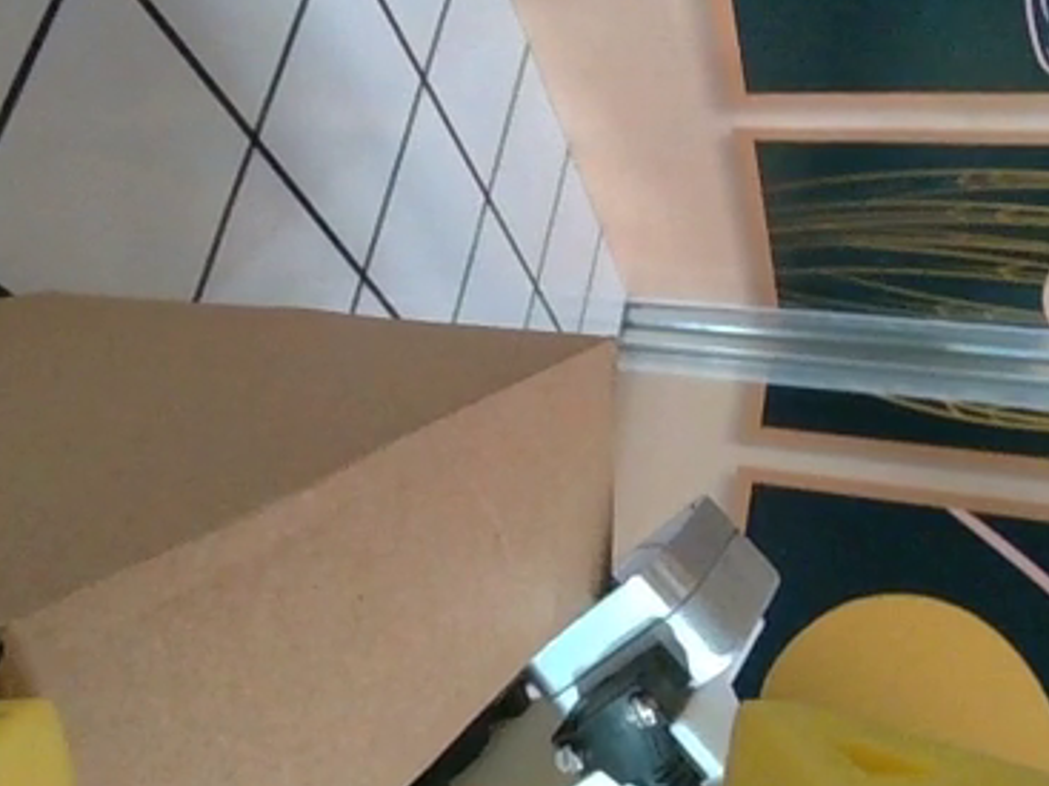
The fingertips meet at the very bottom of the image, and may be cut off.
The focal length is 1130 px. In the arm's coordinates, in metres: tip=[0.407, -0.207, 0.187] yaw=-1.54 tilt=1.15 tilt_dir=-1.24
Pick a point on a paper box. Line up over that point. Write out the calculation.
Paper box: at (261, 561)
Spot straight below the gripper: (107, 677)
Gap right in the picture ≈ 0.023 m
Gap up in the picture ≈ 0.003 m
Picture right, in the arm's axes = (cos(yaw), sin(yaw)) = (cos(-1.54), sin(-1.54)) = (0.031, -1.000)
Picture up, in the arm's axes = (-sin(yaw), cos(yaw)) = (1.000, 0.031)
Move = gap right · picture right + gap up · picture up = 0.023 · (0.031, -1.000) + 0.003 · (1.000, 0.031) = (0.004, -0.023) m
New position = tip + move = (0.407, -0.207) + (0.004, -0.023) = (0.411, -0.230) m
Length of the move = √(0.004² + (-0.023)²) = 0.023 m
Lined up already (within 0.02 m)? 0.023 ≥ 0.02, so no
